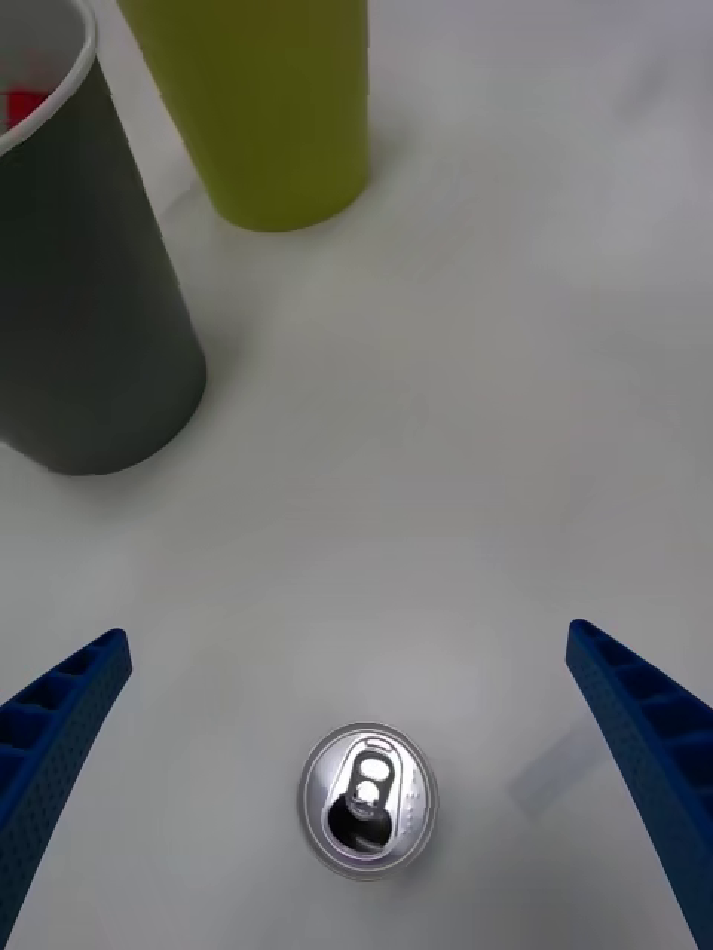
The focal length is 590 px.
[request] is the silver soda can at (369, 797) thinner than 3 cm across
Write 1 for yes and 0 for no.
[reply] 0
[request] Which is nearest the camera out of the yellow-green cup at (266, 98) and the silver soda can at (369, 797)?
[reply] The silver soda can
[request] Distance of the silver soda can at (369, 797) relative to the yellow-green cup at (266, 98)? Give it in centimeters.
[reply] About 45.0 cm
